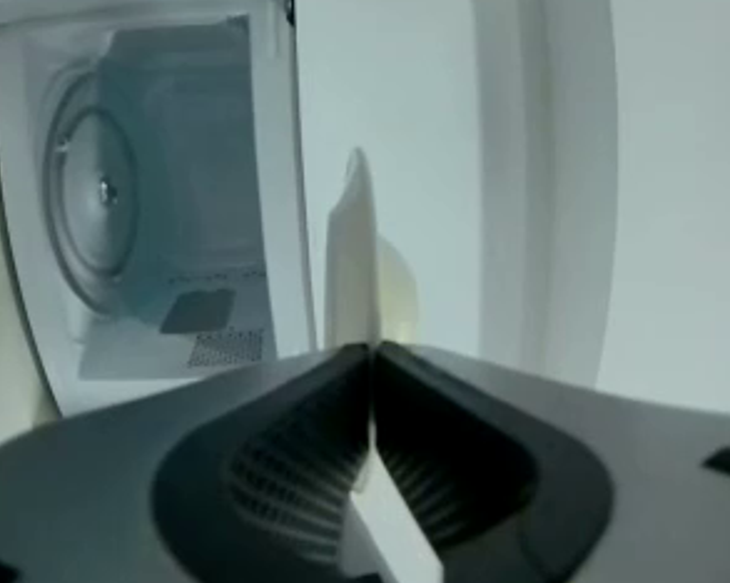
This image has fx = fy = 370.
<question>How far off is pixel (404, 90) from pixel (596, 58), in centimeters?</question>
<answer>30.7 cm</answer>
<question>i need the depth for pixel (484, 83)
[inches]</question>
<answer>20.7 in</answer>
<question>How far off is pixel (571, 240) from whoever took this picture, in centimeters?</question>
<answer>61.4 cm</answer>
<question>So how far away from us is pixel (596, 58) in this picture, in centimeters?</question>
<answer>43.0 cm</answer>
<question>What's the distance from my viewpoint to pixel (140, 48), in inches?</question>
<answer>12.3 in</answer>
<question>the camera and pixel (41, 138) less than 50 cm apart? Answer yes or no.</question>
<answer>Yes</answer>
